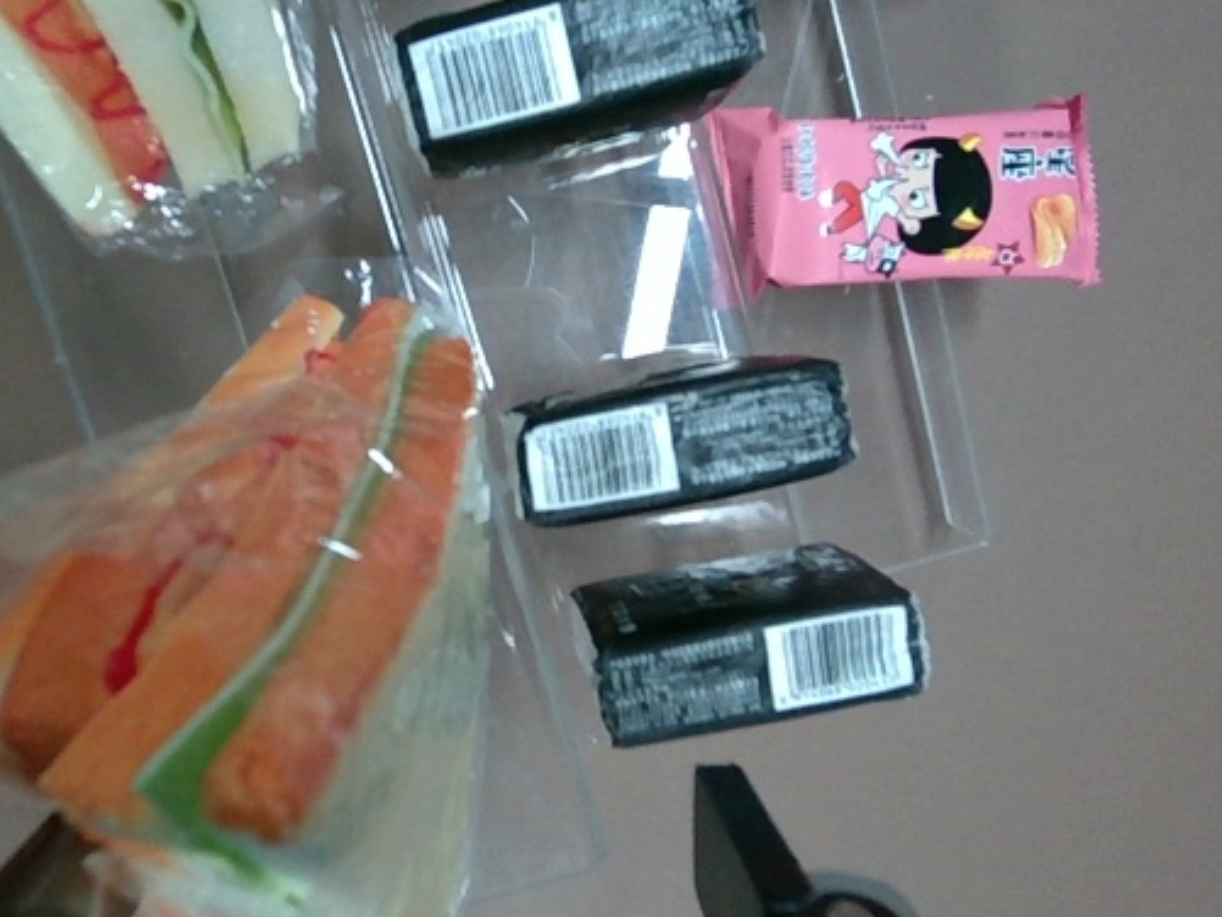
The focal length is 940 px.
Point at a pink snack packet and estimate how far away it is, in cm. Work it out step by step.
Position in the image: (842, 201)
Edge pixels: (727, 201), (1093, 190)
Apparent size = sqrt((1093 - 727)^2 + (201 - 190)^2) = 366 px
Real size: about 11.2 cm
Depth = focal length * real size / apparent size = 940 * 11.2 / 366 = 28.8 cm
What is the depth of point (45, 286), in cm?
32.8
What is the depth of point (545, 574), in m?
0.344
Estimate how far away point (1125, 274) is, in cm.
34.7
